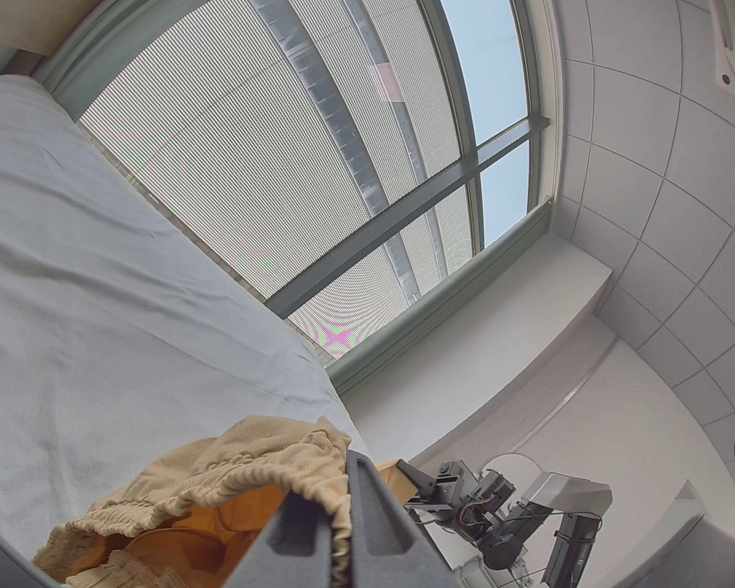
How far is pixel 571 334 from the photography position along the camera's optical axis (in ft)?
8.343

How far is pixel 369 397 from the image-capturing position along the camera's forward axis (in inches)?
84.36

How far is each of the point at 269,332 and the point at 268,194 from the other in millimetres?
667

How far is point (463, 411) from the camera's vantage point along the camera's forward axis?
1871mm

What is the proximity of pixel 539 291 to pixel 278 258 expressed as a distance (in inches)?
89.35

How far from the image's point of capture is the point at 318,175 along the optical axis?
127.5cm

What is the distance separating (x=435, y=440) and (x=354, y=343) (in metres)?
0.992

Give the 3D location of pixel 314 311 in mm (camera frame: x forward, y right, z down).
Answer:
(1655, -341, 110)

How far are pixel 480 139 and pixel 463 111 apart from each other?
0.394 metres

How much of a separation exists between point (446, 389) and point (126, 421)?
2.106m

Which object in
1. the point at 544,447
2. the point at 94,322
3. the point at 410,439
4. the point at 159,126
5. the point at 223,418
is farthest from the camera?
the point at 544,447

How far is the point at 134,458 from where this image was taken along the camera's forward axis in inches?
8.60

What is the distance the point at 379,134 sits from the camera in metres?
1.323

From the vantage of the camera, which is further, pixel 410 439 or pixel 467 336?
pixel 467 336

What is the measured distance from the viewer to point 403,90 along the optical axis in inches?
48.48

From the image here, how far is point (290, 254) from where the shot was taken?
1.449m

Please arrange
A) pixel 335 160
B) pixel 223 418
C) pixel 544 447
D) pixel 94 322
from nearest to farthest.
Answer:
pixel 94 322 → pixel 223 418 → pixel 335 160 → pixel 544 447

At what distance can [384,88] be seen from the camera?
3.851 ft

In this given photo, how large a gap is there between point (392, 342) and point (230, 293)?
138.3 cm

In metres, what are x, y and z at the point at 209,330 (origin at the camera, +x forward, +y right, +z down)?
(0.637, -0.435, 0.095)

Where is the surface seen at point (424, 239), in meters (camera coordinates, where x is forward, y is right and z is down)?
(1.855, 0.409, -0.386)

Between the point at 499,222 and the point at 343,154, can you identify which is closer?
the point at 343,154

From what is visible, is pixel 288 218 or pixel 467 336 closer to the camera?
pixel 288 218
